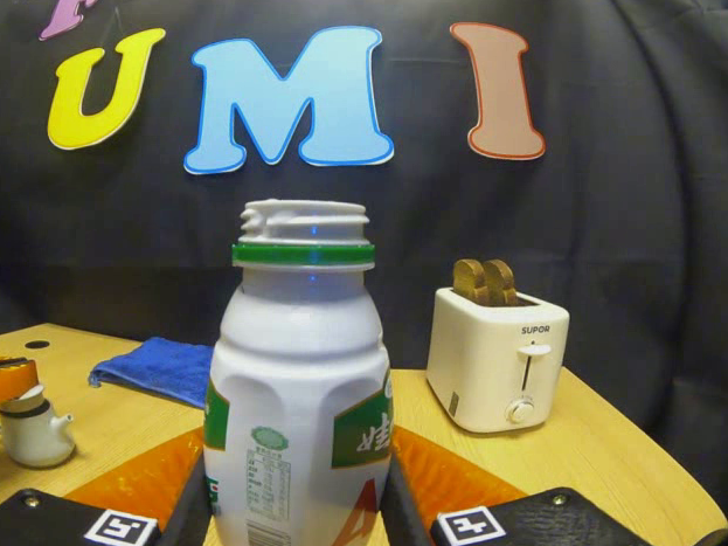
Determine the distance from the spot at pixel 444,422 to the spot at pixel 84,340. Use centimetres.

about 68.6 cm

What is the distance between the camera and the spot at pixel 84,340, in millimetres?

about 592 mm

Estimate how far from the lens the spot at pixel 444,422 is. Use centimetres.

about 43.1 cm

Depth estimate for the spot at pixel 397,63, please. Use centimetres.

about 54.0 cm

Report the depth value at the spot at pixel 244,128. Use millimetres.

about 542 mm

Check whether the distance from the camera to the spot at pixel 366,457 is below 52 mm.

no

